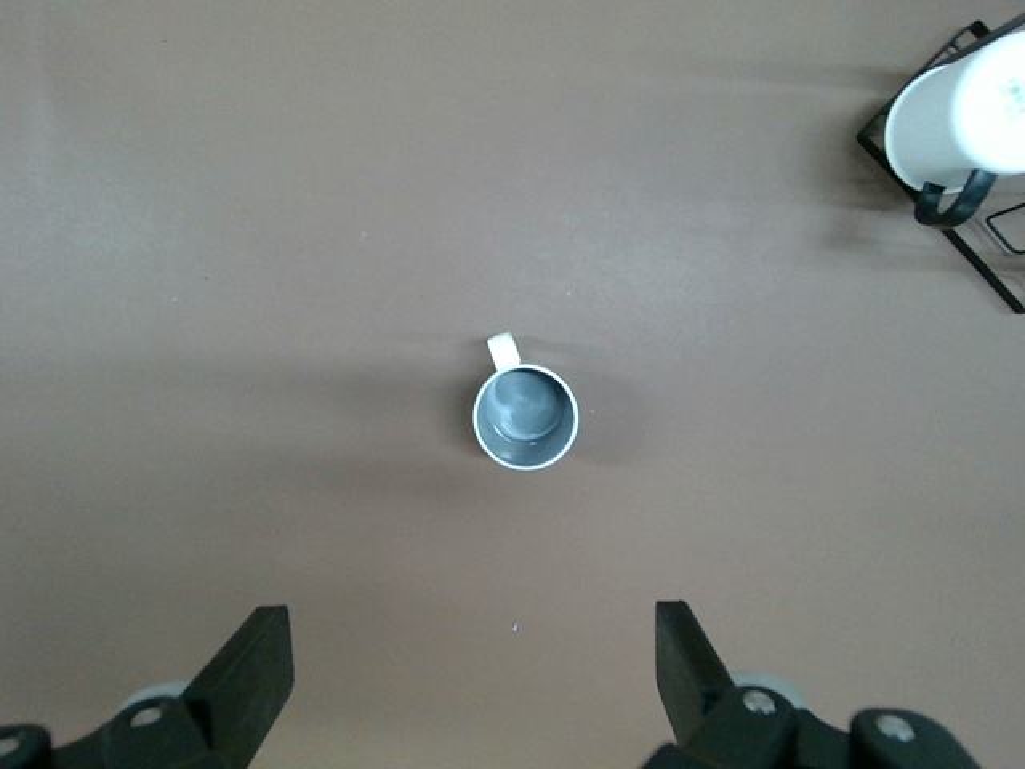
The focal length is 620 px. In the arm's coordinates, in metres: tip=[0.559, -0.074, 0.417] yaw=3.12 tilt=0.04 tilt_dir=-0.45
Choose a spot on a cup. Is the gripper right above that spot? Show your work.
Cup: at (524, 407)
Where the gripper would land: (515, 407)
Error right in the picture ≈ 0.008 m
Error up in the picture ≈ -0.001 m
Picture right, in the arm's axes = (cos(yaw), sin(yaw)) = (cos(3.12), sin(3.12)) = (-1.000, 0.022)
Picture up, in the arm's axes = (-sin(yaw), cos(yaw)) = (-0.022, -1.000)
Move = error right * picture right + error up * picture up = 0.008 * (-1.000, 0.022) + (-0.001) * (-0.022, -1.000) = (-0.008, 0.001) m
Goal = tip + move = (0.559, -0.074) + (-0.008, 0.001) = (0.551, -0.073) m
Length of the move = sqrt((-0.008)^2 + 0.001^2) = 0.008 m
Lined up (within 0.02 m)? 0.008 < 0.02, so yes
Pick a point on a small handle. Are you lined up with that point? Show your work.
Small handle: at (503, 345)
Where the gripper would land: (515, 407)
Error right in the picture ≈ -0.010 m
Error up in the picture ≈ 0.057 m
Picture right, in the arm's axes = (cos(yaw), sin(yaw)) = (cos(3.12), sin(3.12)) = (-1.000, 0.022)
Picture up, in the arm's axes = (-sin(yaw), cos(yaw)) = (-0.022, -1.000)
Move = error right * picture right + error up * picture up = -0.010 * (-1.000, 0.022) + 0.057 * (-0.022, -1.000) = (0.009, -0.057) m
Goal = tip + move = (0.559, -0.074) + (0.009, -0.057) = (0.568, -0.131) m
Length of the move = sqrt(0.009^2 + (-0.057)^2) = 0.058 m
Lined up (within 0.02 m)? 0.058 >= 0.02, so no
